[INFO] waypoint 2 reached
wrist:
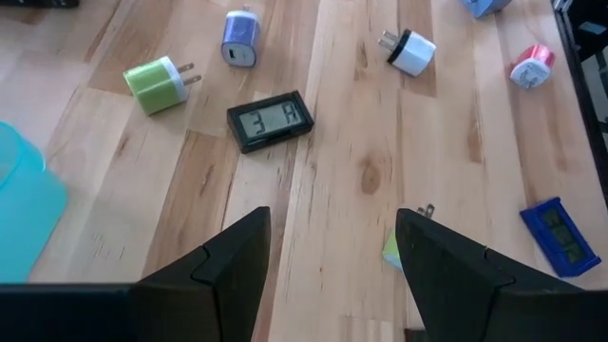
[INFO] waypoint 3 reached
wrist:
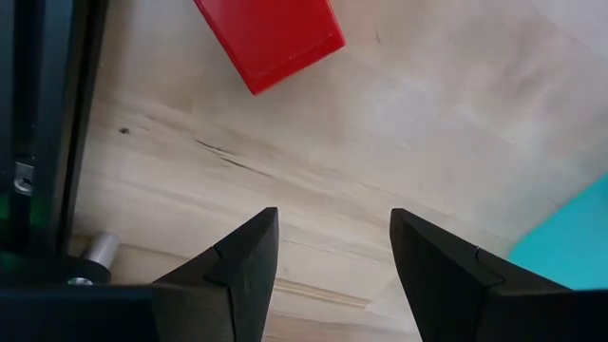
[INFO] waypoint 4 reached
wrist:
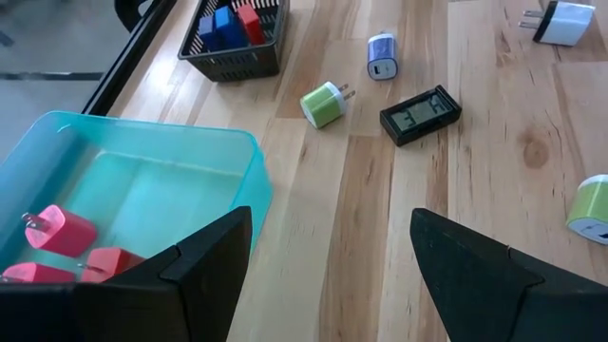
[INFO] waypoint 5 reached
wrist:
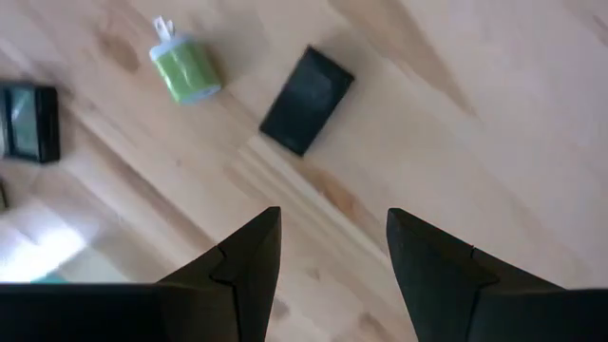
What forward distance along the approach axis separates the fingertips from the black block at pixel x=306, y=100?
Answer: Around 0.095 m
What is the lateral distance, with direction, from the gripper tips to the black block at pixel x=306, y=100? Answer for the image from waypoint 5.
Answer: 0.010 m left
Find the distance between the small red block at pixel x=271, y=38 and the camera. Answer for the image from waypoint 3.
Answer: Around 0.095 m
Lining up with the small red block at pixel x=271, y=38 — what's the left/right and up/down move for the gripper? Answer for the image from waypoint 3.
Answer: 0.021 m left / 0.063 m up
